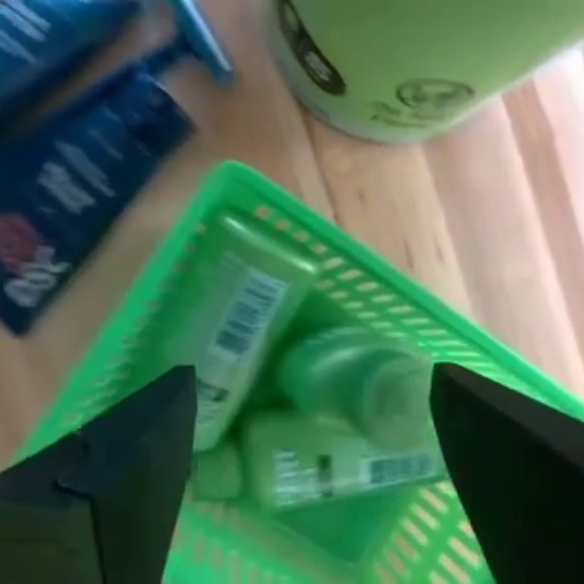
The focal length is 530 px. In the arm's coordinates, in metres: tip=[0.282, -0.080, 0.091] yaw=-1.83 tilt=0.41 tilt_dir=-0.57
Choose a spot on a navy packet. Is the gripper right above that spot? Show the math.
Navy packet: pixel (65, 177)
Spot straight below the gripper: (296, 362)
Error right in the picture ≈ -0.073 m
Error up in the picture ≈ 0.059 m
Picture right, in the arm's axes = (cos(yaw), sin(yaw)) = (cos(-1.83), sin(-1.83)) = (-0.256, -0.967)
Picture up, in the arm's axes = (-sin(yaw), cos(yaw)) = (0.967, -0.256)
Move = error right * picture right + error up * picture up = -0.073 * (-0.256, -0.967) + 0.059 * (0.967, -0.256) = (0.076, 0.055) m
New position = tip + move = (0.282, -0.080) + (0.076, 0.055) = (0.358, -0.025) m
Distance to move = sqrt(0.076^2 + 0.055^2) = 0.094 m
Lined up (within 0.02 m)? 0.094 >= 0.02, so no
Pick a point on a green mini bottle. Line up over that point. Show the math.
Green mini bottle: pixel (247, 286)
Spot straight below the gripper: (296, 362)
Error right in the picture ≈ -0.013 m
Error up in the picture ≈ 0.021 m
Picture right, in the arm's axes = (cos(yaw), sin(yaw)) = (cos(-1.83), sin(-1.83)) = (-0.256, -0.967)
Picture up, in the arm's axes = (-sin(yaw), cos(yaw)) = (0.967, -0.256)
Move = error right * picture right + error up * picture up = -0.013 * (-0.256, -0.967) + 0.021 * (0.967, -0.256) = (0.024, 0.007) m
New position = tip + move = (0.282, -0.080) + (0.024, 0.007) = (0.306, -0.073) m
Distance to move = sqrt(0.024^2 + 0.007^2) = 0.025 m
Lined up already (within 0.02 m)? 0.025 >= 0.02, so no
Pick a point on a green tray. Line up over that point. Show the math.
Green tray: pixel (395, 537)
Spot straight below the gripper: (296, 362)
Error right in the picture ≈ 0.047 m
Error up in the picture ≈ -0.073 m
Picture right, in the arm's axes = (cos(yaw), sin(yaw)) = (cos(-1.83), sin(-1.83)) = (-0.256, -0.967)
Picture up, in the arm's axes = (-sin(yaw), cos(yaw)) = (0.967, -0.256)
Move = error right * picture right + error up * picture up = 0.047 * (-0.256, -0.967) + (-0.073) * (0.967, -0.256) = (-0.083, -0.027) m
New position = tip + move = (0.282, -0.080) + (-0.083, -0.027) = (0.199, -0.107) m
Distance to move = sqrt((-0.083)^2 + (-0.027)^2) = 0.087 m
Lined up already (within 0.02 m)? 0.087 >= 0.02, so no
